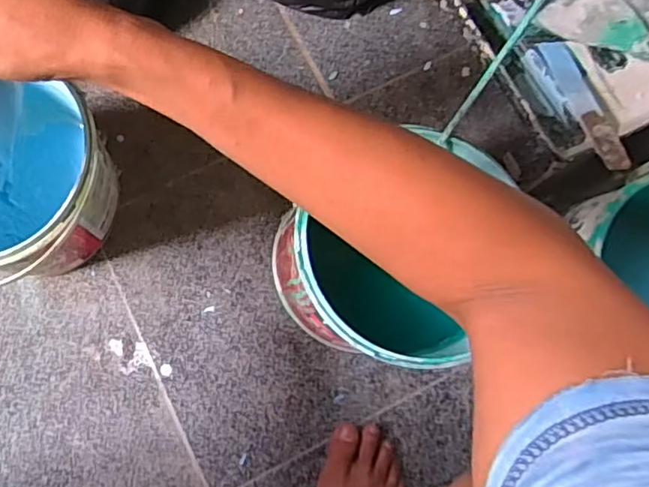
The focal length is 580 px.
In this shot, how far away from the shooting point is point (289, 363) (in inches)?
24.16

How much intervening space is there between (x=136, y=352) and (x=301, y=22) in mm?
414

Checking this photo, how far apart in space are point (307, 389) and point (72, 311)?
254mm

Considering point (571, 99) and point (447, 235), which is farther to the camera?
point (571, 99)

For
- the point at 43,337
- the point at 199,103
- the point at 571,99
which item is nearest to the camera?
the point at 199,103

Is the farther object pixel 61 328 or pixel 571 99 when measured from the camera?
pixel 571 99

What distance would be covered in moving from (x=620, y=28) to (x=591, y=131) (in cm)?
14.2

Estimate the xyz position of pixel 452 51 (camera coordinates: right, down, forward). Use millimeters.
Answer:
(142, -226, 695)

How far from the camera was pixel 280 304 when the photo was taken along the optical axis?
621 mm

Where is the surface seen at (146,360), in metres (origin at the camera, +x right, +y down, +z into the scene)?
(-0.184, 0.118, 0.584)

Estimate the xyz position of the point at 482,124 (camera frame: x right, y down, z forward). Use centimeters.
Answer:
(17.2, -13.9, 69.7)

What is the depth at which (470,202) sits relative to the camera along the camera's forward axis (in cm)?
27.2

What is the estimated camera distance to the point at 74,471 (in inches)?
21.96

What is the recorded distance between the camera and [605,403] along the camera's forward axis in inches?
8.55

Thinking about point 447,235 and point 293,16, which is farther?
point 293,16

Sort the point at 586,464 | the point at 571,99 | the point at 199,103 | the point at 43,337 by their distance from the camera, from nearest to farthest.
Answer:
the point at 586,464
the point at 199,103
the point at 43,337
the point at 571,99

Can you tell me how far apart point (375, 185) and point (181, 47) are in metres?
0.105

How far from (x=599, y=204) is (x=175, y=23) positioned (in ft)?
1.509

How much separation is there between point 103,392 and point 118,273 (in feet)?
0.390

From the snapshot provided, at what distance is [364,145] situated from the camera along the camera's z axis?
25.8 centimetres

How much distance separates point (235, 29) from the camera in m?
0.645

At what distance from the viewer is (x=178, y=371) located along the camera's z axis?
0.589 m

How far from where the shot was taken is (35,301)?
0.567m
